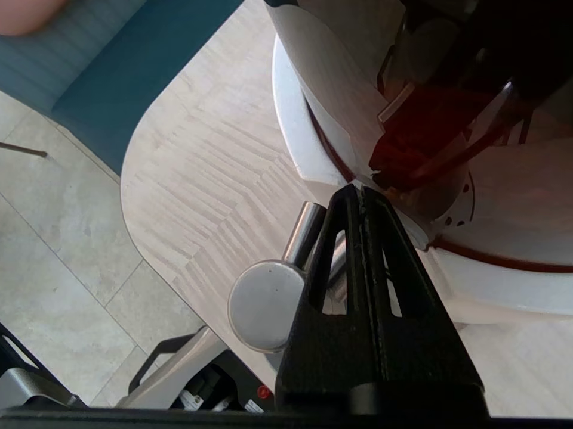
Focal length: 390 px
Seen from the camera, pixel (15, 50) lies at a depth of 92.4 centimeters.
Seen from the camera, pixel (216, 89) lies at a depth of 46.4 centimeters.
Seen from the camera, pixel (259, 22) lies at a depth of 47.3 centimeters.
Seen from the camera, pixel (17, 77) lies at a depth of 96.0 centimeters.
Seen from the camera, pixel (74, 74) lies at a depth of 103.2 centimeters.
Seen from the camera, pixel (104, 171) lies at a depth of 157.6 centimeters.
